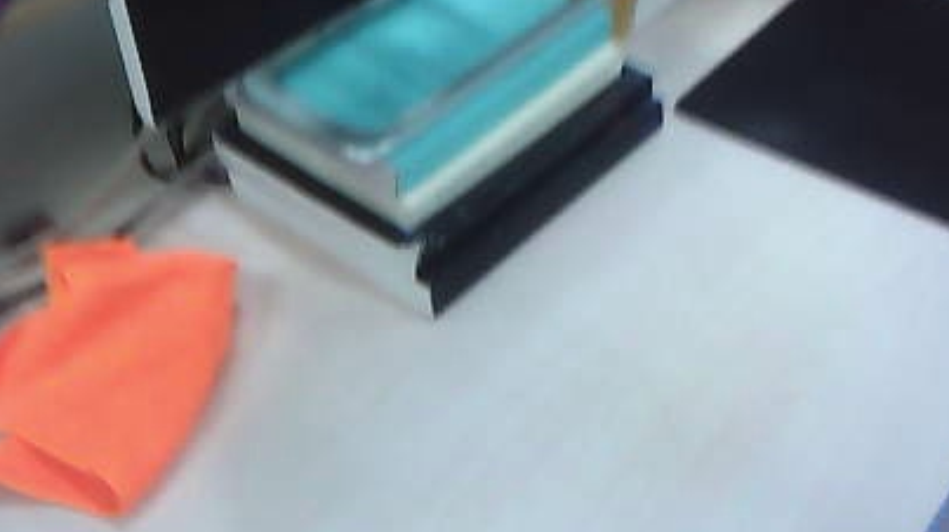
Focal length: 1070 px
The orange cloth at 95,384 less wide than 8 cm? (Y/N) N
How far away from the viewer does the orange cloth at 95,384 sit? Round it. I'd say 68 cm.
